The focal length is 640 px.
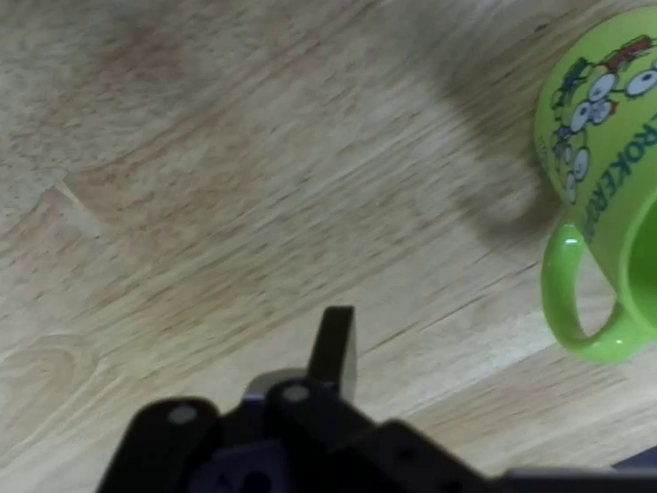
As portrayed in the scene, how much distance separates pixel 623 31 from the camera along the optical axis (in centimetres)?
21.1

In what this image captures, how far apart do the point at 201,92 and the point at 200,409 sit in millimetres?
158

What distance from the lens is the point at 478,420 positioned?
35.1 cm

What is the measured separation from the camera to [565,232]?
0.248 meters

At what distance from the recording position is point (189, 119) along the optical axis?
25.0 cm

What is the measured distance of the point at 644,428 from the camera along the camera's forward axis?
36.1 cm

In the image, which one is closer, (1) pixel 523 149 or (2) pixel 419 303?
(1) pixel 523 149

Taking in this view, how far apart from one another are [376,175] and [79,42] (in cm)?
11.6

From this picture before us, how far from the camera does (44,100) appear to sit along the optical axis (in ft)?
0.807

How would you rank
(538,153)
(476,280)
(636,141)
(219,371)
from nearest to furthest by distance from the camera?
1. (636,141)
2. (538,153)
3. (476,280)
4. (219,371)

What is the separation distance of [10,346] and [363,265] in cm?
16.5

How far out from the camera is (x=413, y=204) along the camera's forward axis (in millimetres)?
270

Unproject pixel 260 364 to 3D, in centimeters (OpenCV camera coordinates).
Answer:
(-3.2, 5.8, 32.2)

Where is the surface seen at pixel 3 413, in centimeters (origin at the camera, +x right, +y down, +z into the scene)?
(-15.7, 8.2, 33.6)

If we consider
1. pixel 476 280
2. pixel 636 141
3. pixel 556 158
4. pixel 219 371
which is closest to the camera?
pixel 636 141

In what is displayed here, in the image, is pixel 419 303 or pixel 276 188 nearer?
pixel 276 188

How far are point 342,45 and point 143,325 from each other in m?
0.158

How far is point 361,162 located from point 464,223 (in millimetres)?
55

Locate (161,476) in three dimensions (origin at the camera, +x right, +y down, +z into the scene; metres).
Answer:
(-0.024, 0.033, 0.097)

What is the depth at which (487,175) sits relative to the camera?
0.263 meters

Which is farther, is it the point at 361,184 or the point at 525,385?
the point at 525,385

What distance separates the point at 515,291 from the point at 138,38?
0.192 m

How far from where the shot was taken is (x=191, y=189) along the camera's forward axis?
267 millimetres
